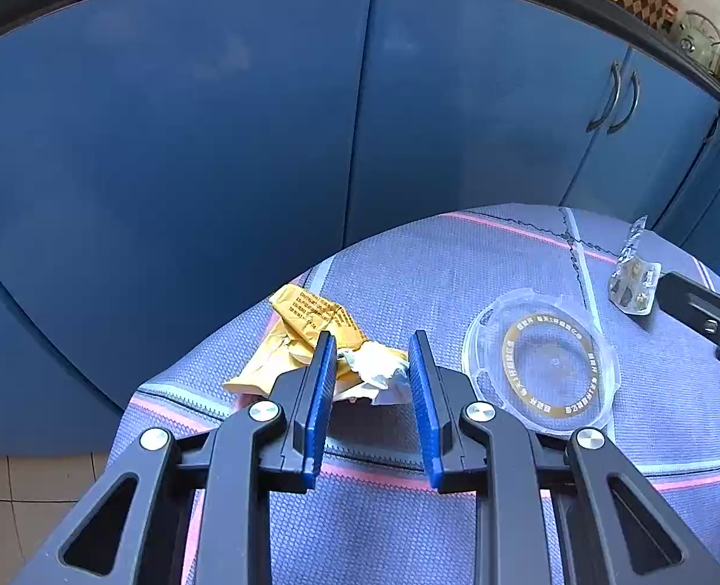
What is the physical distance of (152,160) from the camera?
220mm

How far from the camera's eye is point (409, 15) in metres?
0.21

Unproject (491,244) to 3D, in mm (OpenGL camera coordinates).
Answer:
(80, 29, -212)

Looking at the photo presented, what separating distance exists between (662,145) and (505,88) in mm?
542

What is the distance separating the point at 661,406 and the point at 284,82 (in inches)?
12.65

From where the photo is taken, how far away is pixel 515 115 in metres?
0.32

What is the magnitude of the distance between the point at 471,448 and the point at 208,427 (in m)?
0.10

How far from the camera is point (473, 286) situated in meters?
0.19

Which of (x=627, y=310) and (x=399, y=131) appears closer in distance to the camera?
(x=627, y=310)

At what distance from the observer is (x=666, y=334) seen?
0.18 metres

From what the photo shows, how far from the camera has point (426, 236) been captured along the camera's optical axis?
0.21m

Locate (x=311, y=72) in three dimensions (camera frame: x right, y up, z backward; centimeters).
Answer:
(-3.6, 15.3, -22.1)

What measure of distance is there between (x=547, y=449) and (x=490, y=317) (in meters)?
0.10

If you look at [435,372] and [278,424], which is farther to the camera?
[435,372]

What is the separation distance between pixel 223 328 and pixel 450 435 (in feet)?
0.39

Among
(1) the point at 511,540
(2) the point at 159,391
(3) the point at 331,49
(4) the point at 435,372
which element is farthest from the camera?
(3) the point at 331,49

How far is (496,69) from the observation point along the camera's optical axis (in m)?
0.27

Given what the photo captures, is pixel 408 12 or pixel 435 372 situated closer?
pixel 435 372

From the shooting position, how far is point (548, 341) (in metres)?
0.16

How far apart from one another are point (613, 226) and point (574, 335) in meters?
0.14

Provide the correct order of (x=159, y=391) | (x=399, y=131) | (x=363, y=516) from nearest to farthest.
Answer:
1. (x=363, y=516)
2. (x=159, y=391)
3. (x=399, y=131)

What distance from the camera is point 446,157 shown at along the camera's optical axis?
0.34 metres

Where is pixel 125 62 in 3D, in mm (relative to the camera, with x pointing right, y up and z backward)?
(-149, 138, -157)
